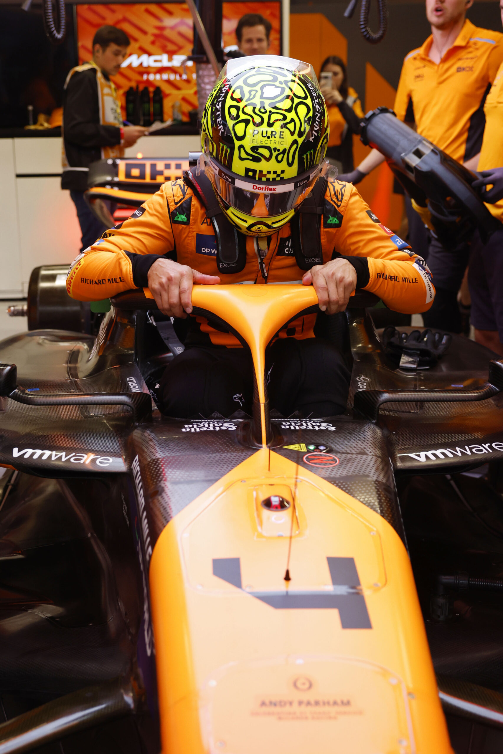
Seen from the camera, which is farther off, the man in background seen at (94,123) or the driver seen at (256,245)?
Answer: man in background
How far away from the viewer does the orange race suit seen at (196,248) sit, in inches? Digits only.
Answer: 98.6
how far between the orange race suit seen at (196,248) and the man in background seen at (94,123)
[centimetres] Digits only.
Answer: 224.3
